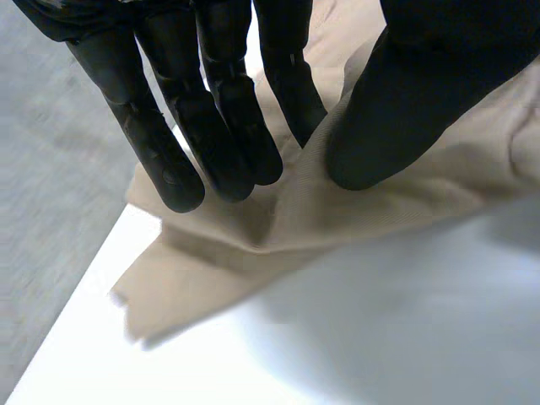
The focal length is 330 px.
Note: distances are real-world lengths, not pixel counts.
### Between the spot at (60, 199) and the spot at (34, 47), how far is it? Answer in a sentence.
The real-world distance between the spot at (34, 47) and the spot at (60, 199) is approximately 8.1 inches.

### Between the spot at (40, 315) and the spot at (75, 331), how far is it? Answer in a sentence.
The real-world distance between the spot at (75, 331) and the spot at (40, 315) is approximately 3.4 inches.

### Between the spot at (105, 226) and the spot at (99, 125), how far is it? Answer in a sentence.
The real-world distance between the spot at (99, 125) and the spot at (105, 226) is approximately 5.9 inches.

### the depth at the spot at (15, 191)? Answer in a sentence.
The spot at (15, 191) is at a depth of 15.9 inches.

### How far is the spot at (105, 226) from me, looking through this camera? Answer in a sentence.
Relative to the camera, the spot at (105, 226) sits at a depth of 18.4 inches.

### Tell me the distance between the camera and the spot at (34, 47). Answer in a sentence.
The depth of the spot at (34, 47) is 17.3 inches.

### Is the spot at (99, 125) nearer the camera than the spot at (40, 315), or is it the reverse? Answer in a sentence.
The nearer to the camera, of the spot at (99, 125) and the spot at (40, 315), is the spot at (40, 315).

